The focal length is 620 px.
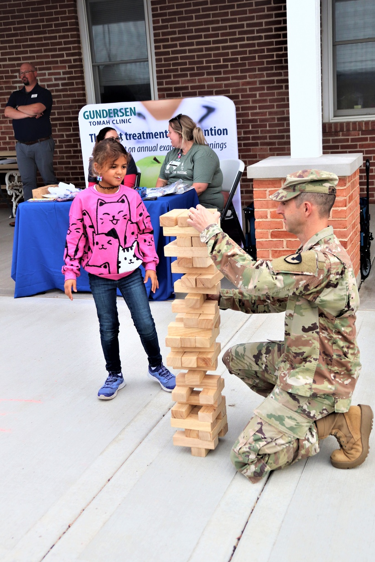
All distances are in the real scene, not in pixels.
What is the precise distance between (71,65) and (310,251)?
25.2 feet

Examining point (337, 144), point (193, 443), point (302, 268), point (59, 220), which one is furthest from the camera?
point (337, 144)

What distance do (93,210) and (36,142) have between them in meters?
5.22

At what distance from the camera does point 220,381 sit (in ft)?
9.59

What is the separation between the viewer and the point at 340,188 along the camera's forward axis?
14.4 feet

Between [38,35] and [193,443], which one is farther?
[38,35]

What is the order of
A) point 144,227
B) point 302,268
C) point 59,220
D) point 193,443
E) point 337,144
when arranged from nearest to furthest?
point 302,268, point 193,443, point 144,227, point 59,220, point 337,144

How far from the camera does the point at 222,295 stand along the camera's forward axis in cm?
286

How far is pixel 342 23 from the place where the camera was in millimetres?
8188

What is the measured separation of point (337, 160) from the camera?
14.8 feet

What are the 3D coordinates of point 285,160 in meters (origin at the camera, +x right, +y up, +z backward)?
(0.75, 0.92, -4.72)

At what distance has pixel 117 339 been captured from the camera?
3574 mm

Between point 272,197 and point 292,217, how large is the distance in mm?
118

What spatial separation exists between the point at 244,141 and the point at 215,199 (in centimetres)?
311

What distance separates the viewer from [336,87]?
8402 mm

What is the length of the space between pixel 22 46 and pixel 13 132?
1.31m

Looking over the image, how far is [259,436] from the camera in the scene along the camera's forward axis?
259 centimetres

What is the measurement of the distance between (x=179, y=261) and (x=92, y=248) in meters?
0.78

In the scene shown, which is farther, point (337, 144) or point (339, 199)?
point (337, 144)

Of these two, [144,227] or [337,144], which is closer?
[144,227]

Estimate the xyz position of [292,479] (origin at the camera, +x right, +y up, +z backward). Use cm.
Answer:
(44, -84, -263)

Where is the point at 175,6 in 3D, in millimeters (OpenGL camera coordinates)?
(-169, 3764, -8436)

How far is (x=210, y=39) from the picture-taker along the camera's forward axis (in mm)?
8429
